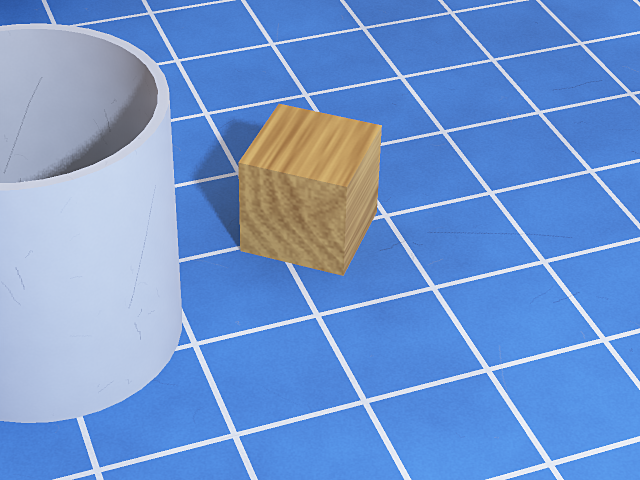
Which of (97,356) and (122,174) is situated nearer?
(122,174)

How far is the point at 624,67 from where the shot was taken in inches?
21.18

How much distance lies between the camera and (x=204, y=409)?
1.284 feet

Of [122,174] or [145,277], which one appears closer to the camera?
[122,174]

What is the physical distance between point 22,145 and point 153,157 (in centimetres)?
7.6

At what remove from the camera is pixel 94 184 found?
344mm

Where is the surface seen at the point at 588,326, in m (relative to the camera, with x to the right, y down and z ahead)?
(0.082, 0.026, 0.421)

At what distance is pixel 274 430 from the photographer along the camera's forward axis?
0.385 meters

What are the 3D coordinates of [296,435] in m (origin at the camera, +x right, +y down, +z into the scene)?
(-0.007, 0.054, 0.384)

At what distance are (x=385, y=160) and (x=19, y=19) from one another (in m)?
0.172

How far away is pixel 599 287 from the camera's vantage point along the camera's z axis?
0.436 meters

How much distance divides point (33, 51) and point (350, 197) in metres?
0.104

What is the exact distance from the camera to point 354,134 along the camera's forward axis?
437 millimetres

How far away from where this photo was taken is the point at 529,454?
1.248ft

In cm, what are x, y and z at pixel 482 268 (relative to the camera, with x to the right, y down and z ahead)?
(5.2, 0.9, 44.2)

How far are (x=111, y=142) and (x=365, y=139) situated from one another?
0.261 feet

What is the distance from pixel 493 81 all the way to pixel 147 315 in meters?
0.201

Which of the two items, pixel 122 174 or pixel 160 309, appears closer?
pixel 122 174

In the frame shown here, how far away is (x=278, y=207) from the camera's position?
16.91 inches

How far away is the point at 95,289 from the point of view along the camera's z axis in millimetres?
363
